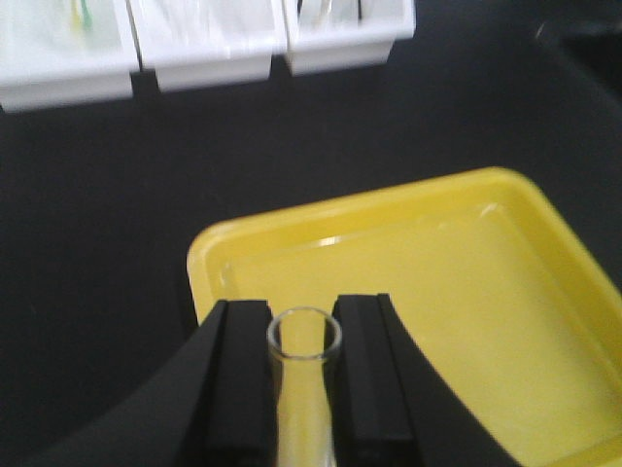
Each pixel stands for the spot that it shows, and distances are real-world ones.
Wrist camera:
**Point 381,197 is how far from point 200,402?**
~14.8 in

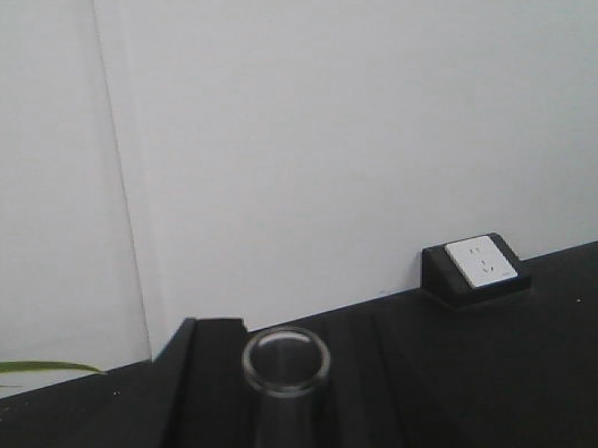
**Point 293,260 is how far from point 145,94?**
~12.4 in

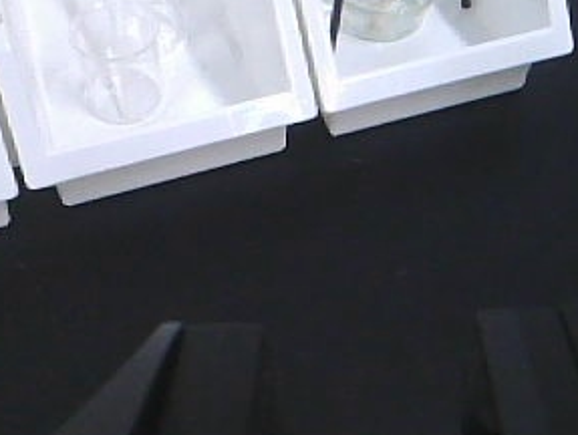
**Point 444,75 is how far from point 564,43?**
~3.0 in

